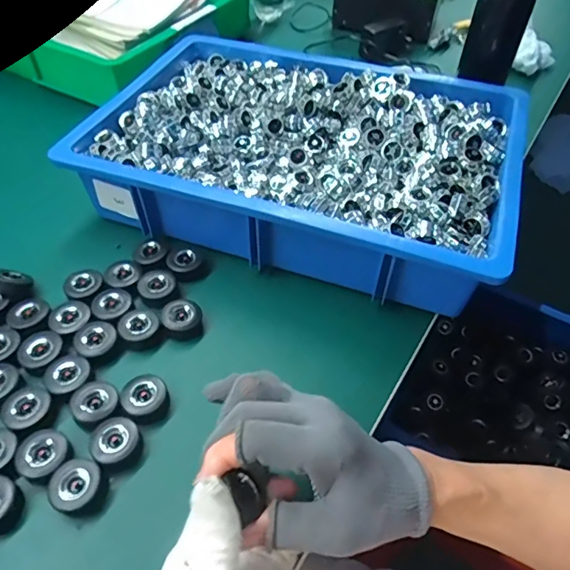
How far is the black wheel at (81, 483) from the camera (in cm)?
35.8
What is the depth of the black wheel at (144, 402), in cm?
40.8
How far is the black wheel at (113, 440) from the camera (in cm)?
38.1
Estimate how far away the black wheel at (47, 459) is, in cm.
37.3
